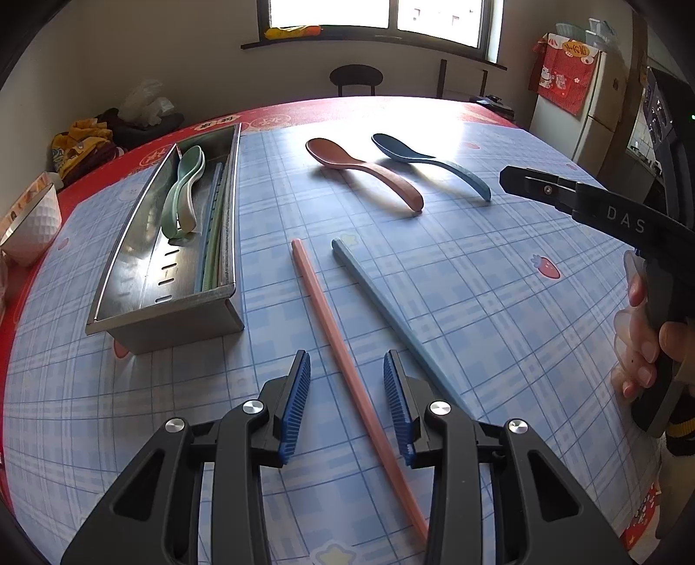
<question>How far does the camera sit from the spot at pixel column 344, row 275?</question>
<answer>About 16.6 cm.</answer>
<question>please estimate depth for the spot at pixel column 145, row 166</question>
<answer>About 32.0 cm.</answer>
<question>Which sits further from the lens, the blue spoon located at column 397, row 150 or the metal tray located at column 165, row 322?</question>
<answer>The blue spoon.</answer>
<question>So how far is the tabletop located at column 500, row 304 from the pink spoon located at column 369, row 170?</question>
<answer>About 15.4 cm.</answer>
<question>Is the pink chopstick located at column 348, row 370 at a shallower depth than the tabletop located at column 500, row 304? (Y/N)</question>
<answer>Y.</answer>
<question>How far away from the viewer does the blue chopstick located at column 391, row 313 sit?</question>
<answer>About 14.4 cm.</answer>
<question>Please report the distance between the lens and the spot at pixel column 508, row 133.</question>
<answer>About 41.0 cm.</answer>
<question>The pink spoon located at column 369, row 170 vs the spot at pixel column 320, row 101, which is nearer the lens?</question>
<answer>The pink spoon located at column 369, row 170.</answer>
